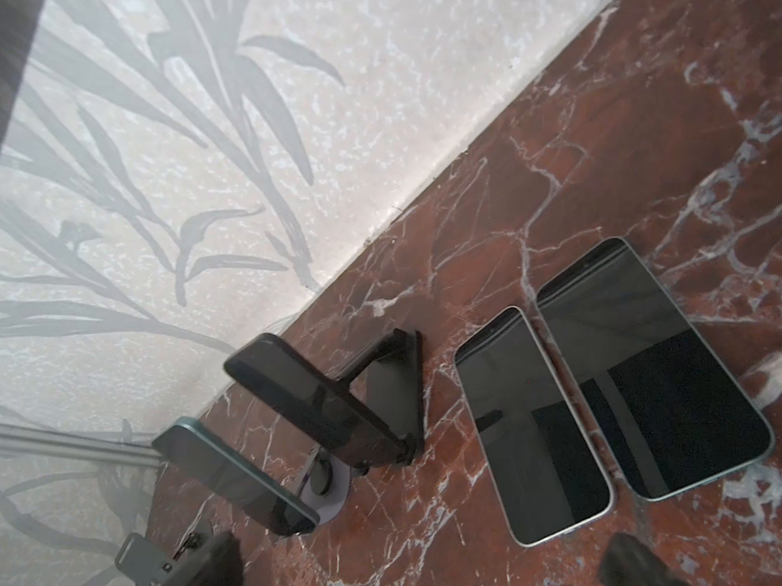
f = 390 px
To line up with the teal-edged phone, the gripper must shift left.
The Euclidean distance from the gripper fingertips to the black phone stand at (392, 390) is 0.283 m.
For alignment with the round-based stand at (328, 487), the direction of travel is left.
